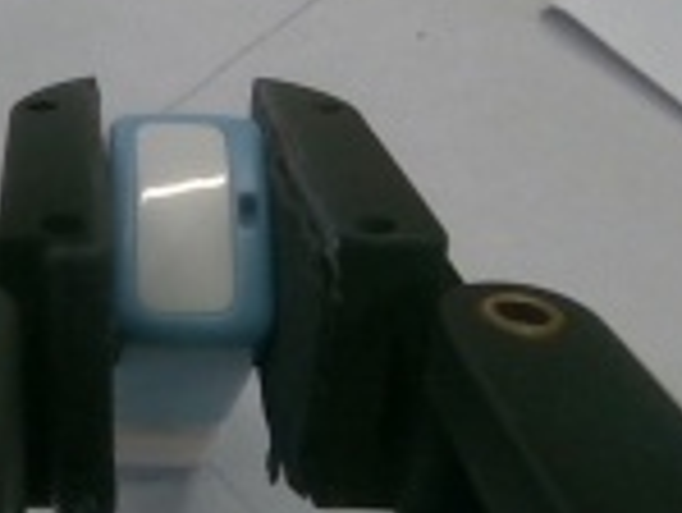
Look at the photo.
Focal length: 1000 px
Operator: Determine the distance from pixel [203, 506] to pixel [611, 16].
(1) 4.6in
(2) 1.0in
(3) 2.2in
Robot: (1)
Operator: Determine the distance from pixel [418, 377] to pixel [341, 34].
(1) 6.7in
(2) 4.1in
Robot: (2)
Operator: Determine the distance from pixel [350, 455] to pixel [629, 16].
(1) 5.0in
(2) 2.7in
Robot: (1)
